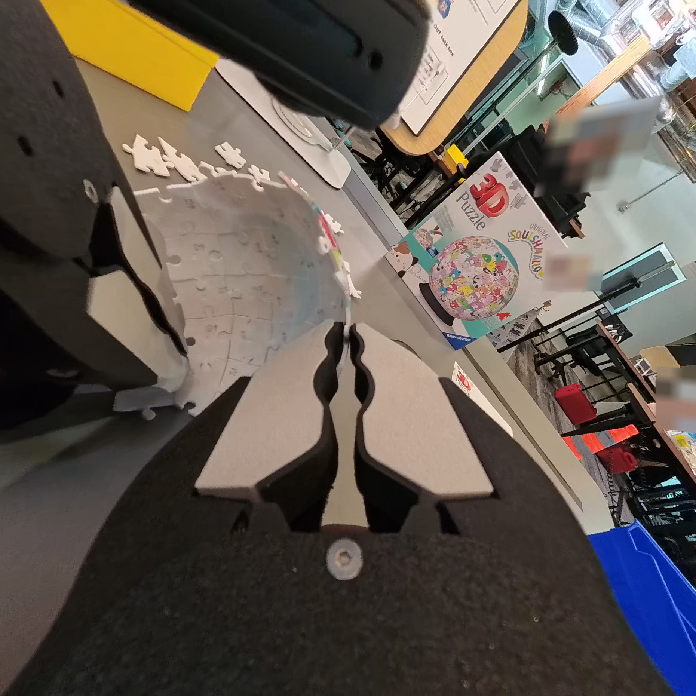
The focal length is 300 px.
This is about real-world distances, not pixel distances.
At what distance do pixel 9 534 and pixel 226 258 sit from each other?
0.473 ft

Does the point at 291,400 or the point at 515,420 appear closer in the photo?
the point at 291,400

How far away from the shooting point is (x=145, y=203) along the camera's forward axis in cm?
14.3

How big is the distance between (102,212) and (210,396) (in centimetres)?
10.2

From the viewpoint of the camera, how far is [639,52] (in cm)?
325.8

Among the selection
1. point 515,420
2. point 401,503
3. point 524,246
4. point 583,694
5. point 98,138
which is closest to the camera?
point 583,694

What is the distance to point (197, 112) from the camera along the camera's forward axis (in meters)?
0.319

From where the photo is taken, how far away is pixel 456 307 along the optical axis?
0.460m

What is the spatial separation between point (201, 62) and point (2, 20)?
0.954 feet

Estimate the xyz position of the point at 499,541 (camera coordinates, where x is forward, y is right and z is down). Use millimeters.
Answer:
(55, 28, 35)

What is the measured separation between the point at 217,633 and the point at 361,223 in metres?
0.506

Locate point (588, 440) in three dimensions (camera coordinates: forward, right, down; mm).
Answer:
(1659, 1327, 509)

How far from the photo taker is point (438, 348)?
17.56 inches

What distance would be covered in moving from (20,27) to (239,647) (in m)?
0.125

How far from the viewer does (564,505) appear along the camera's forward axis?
6.1 centimetres

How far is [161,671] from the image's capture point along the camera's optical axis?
0.038 meters

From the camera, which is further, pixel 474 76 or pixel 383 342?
pixel 474 76

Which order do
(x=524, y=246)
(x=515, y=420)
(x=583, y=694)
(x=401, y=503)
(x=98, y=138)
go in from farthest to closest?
(x=515, y=420) → (x=524, y=246) → (x=98, y=138) → (x=401, y=503) → (x=583, y=694)

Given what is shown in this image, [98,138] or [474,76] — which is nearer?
[98,138]

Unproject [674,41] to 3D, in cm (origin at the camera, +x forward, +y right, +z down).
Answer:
(318.1, 342.1, -321.2)

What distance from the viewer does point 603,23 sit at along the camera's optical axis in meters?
3.712

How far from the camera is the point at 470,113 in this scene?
153.2 cm

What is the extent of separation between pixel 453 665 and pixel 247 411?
0.064 meters
